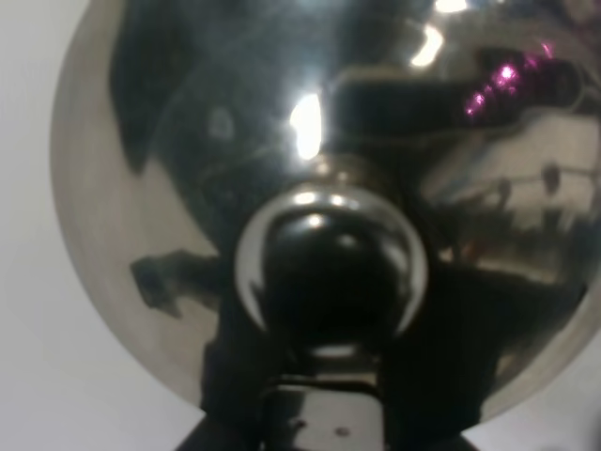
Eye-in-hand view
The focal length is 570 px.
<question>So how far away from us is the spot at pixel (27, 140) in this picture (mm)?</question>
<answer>Estimated at 351 mm.</answer>
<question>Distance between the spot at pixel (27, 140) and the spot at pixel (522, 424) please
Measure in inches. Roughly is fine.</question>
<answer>My estimate is 12 in.</answer>
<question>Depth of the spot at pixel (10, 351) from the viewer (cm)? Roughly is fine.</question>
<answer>35 cm from the camera.</answer>
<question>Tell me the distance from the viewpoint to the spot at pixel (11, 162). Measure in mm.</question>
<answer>Approximately 349 mm.</answer>
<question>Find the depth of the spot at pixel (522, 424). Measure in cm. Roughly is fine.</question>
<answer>It's roughly 25 cm from the lens.</answer>
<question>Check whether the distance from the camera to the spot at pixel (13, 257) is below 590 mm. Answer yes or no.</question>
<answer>Yes.</answer>
